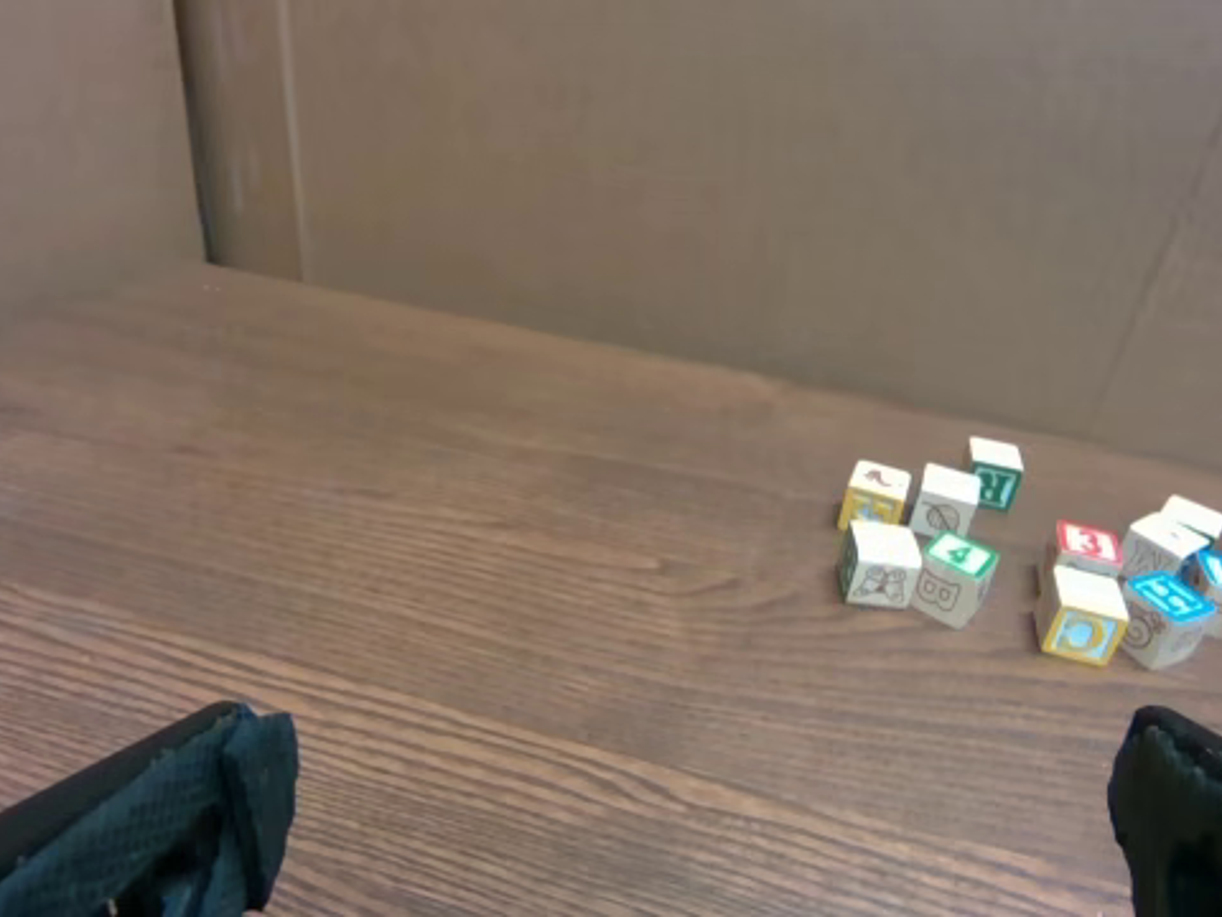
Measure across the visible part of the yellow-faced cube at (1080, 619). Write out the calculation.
Actual size ≈ 4.0 cm
Edge pixels: (1071, 657), (1092, 573)
Size in the image = sqrt((1092 - 1071)^2 + (657 - 573)^2) = 87 px
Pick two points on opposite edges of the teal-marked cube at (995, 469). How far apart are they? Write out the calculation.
Actual size ≈ 3.9 cm
Edge pixels: (995, 441), (995, 508)
Size in the image = 508 - 441 = 67 px
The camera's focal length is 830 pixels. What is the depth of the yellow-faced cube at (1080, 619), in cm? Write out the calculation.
Distance from the camera = focal length * actual size / size in the image = 830 * 4.0 / 87 = 38.2 cm
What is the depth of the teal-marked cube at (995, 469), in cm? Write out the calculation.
Distance from the camera = focal length * actual size / size in the image = 830 * 3.9 / 67 = 48.3 cm
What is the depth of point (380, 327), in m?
0.623
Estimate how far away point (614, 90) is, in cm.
58.8
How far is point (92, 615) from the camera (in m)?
0.333
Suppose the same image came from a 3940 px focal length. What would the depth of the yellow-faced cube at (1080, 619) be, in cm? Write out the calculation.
Distance from the camera = focal length * actual size / size in the image = 3940 * 4.0 / 87 = 181.1 cm
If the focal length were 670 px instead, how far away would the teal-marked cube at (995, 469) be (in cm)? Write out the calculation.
Distance from the camera = focal length * actual size / size in the image = 670 * 3.9 / 67 = 39.0 cm
